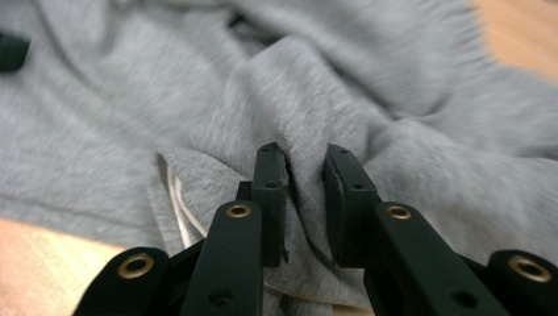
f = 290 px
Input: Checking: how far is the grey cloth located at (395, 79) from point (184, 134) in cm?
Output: 12.1
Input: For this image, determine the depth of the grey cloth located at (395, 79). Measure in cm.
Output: 16.6
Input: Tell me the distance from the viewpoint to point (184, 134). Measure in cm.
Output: 13.9
